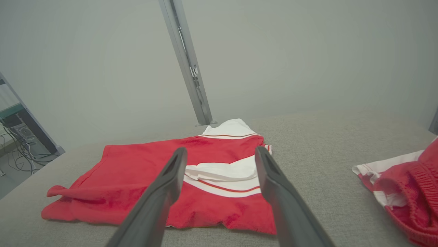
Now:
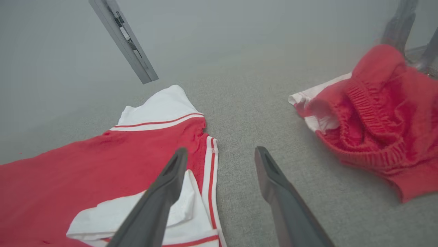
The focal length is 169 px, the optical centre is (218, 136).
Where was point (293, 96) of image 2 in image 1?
[357, 166]
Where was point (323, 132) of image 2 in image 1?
[391, 208]
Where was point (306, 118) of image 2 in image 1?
[374, 192]
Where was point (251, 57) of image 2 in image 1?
[310, 120]
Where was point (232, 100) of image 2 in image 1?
[296, 158]
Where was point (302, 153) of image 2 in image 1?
[369, 223]
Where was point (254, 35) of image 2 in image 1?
[306, 96]
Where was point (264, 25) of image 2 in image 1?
[317, 89]
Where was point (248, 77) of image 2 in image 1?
[309, 138]
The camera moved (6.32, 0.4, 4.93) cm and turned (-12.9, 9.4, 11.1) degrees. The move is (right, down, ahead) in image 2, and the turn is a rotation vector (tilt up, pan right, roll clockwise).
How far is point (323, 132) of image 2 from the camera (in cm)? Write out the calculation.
In image 1: (391, 208)
Lens distortion: too large to triangulate
Depth ≈ 17.5 cm
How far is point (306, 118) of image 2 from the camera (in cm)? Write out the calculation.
In image 1: (374, 192)
Lens distortion: too large to triangulate
Depth ≈ 17.8 cm
